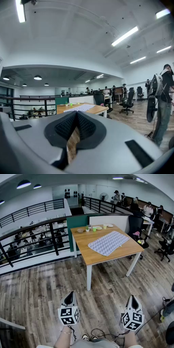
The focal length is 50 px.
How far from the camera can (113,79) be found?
5696mm

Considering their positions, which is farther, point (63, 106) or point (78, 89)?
point (78, 89)

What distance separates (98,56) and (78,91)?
5082mm

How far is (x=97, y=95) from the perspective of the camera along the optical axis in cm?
228.1

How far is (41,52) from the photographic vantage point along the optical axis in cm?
130.9

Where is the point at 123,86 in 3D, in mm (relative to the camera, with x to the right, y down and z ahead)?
(3802, -41, 4855)

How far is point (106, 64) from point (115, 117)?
330.2 cm

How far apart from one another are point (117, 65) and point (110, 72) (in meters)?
2.00

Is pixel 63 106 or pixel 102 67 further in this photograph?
pixel 102 67

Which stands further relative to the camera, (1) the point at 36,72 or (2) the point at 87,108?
(1) the point at 36,72

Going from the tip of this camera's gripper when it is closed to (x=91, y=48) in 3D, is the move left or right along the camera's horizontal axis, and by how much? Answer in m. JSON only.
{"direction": "right", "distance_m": 0.376}

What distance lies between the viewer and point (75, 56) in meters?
2.17

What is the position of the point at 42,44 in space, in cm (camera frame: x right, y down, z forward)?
(-189.5, -194.6, 134.1)

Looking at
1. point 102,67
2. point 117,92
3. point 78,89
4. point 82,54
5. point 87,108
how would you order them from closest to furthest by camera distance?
point 87,108, point 82,54, point 102,67, point 117,92, point 78,89

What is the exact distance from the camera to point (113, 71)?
389.9 cm

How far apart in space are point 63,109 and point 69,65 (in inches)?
65.71

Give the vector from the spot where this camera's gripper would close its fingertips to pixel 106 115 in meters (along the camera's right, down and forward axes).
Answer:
(0.482, 0.592, 0.981)

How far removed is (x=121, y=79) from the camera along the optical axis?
199.16 inches

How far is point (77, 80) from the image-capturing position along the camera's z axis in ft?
22.71

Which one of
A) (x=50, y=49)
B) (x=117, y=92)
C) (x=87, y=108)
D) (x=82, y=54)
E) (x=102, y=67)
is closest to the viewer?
(x=87, y=108)

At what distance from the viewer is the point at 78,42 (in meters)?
2.30

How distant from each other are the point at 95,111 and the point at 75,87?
6.25 meters

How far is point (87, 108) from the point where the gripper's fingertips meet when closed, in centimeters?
109.5

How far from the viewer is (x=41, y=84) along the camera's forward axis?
4917 millimetres

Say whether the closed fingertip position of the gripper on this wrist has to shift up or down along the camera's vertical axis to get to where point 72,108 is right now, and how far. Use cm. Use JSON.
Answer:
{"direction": "down", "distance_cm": 45.4}

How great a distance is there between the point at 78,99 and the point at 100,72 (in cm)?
208.7

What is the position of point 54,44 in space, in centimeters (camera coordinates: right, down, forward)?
(-142.9, -203.0, 165.2)
